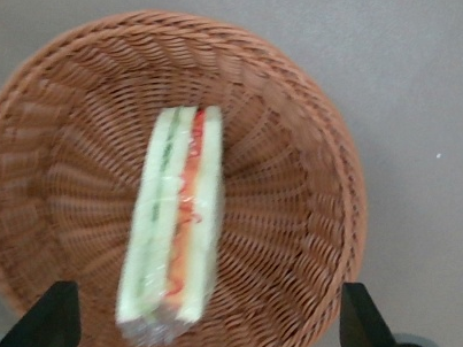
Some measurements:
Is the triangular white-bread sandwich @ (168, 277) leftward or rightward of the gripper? left
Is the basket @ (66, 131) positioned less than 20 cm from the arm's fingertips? no
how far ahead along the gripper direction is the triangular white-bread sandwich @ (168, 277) 0.091 m
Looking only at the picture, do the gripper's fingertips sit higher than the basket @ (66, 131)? no
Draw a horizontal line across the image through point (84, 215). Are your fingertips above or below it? below
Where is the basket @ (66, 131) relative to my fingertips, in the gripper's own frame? 0.131 m to the left; 0.032 m up; 0.200 m forward
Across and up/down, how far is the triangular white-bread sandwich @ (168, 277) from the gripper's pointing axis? 0.033 m to the left; 0.040 m down
